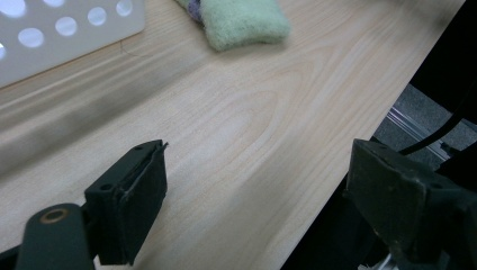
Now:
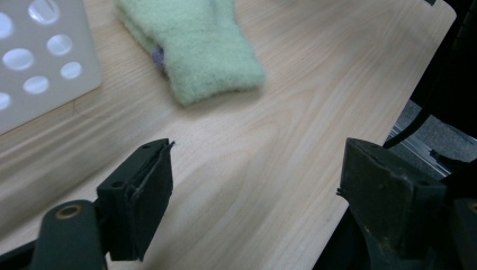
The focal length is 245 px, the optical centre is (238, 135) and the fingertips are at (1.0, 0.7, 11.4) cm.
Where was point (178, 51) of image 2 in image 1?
out of view
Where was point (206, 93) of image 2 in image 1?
[238, 38]
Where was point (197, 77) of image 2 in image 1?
[231, 22]
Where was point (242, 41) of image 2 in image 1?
out of view
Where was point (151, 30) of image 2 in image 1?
out of view
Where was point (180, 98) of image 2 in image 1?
[215, 41]
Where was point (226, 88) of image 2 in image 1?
[256, 34]
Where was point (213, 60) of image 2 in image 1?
[244, 8]
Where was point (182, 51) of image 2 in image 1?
out of view
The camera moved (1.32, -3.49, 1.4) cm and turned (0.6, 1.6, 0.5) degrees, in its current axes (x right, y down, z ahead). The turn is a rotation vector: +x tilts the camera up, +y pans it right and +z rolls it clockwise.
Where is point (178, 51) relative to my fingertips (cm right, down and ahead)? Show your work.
Match in image 1: out of view, so can't triangulate
Depth ≈ 13.4 cm
Right of the camera = (x − centre x) × depth ÷ focal length = (178 − 238) × 13.4 ÷ 245 = -3.3 cm
Down from the camera = (y − centre y) × depth ÷ focal length = (51 − 135) × 13.4 ÷ 245 = -4.6 cm
From the fingertips = (right, down, depth) − fingertips = (-3.3, -4.6, 13.4) − (1.0, 0.7, 11.4) = (-4.3, -5.3, 2.0) cm
Would closing now pinch that exact spot? no
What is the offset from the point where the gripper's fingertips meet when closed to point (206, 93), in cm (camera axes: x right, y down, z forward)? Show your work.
Match in image 1: (238, 38)
Lens distortion: small
Corrected for the turn = (238, 38) rotated by (-0.6, -1.6, -0.5) degrees = (230, 41)
Parallax in y = 41 − 93 = -52 px
Pixels from centre = 41 − 135 = -94 px
Depth = (focal length × move down − pixels from centre × move ahead) ÷ parallax = (245 × (-3.49) − (-94) × 1.4) ÷ (-52) = (-855.05 − (-131.6)) ÷ (-52) = -723.45 ÷ (-52) = 13.9 cm
Right of the camera = (x − centre x) × depth ÷ focal length = (206 − 238) × 13.9 ÷ 245 = -1.8 cm
Down from the camera = (y − centre y) × depth ÷ focal length = (93 − 135) × 13.9 ÷ 245 = -2.4 cm
From the fingertips = (right, down, depth) − fingertips = (-1.8, -2.4, 13.9) − (1.0, 0.7, 11.4) = (-2.8, -3.1, 2.5) cm
Would closing now pinch that exact spot? no
